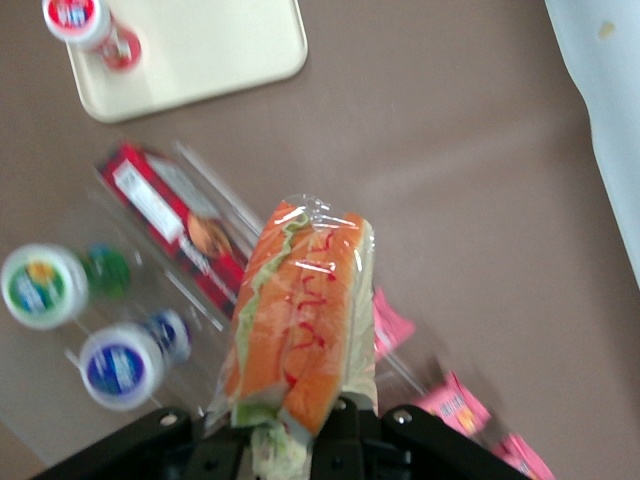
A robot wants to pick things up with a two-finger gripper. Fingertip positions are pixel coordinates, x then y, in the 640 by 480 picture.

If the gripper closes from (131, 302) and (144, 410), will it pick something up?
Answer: Yes

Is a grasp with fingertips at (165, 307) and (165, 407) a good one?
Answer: Yes

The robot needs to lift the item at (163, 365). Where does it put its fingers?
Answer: [[109, 315], [165, 398]]

